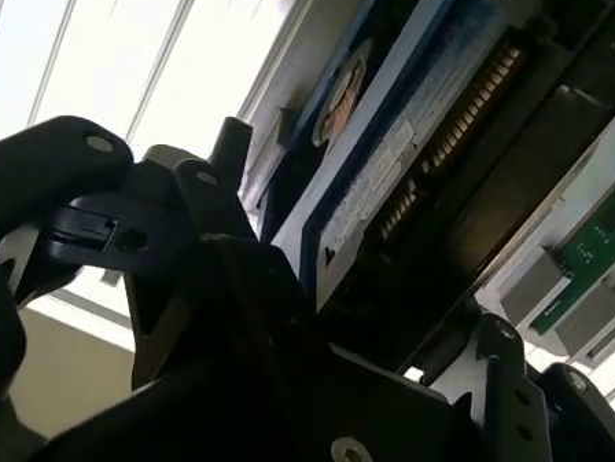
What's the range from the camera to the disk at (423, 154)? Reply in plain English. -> Along the camera's viewing axis, the disk at (423, 154) is 91 millimeters out.
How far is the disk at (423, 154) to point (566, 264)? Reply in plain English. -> Going straight from the disk at (423, 154) to point (566, 264) covers 182 millimeters.
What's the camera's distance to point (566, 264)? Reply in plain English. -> Point (566, 264) appears at a camera distance of 242 millimeters.
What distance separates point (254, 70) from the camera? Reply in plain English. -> The depth of point (254, 70) is 221 millimeters.
